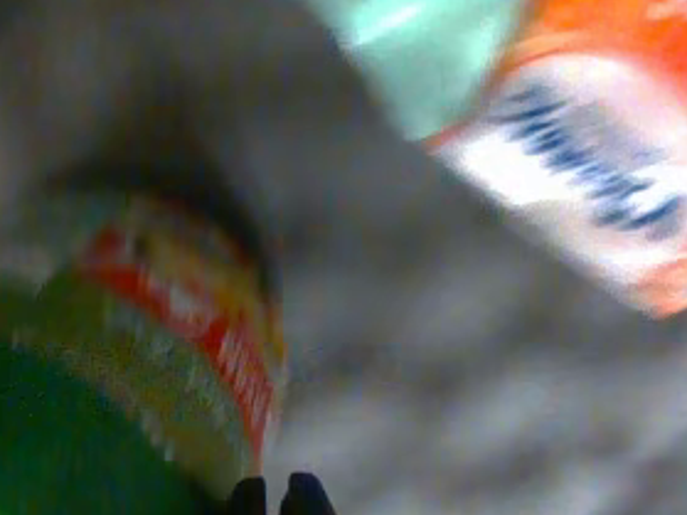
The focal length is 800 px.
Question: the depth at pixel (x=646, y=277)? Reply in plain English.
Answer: Seen from the camera, pixel (x=646, y=277) lies at a depth of 11.7 cm.

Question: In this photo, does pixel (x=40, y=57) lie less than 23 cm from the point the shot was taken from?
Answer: yep

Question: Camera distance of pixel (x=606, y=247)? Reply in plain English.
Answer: In camera coordinates, pixel (x=606, y=247) has a depth of 11.6 cm.

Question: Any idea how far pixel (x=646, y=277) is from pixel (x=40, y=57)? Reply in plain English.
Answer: As the crow flies, pixel (x=646, y=277) to pixel (x=40, y=57) is 10.4 cm.

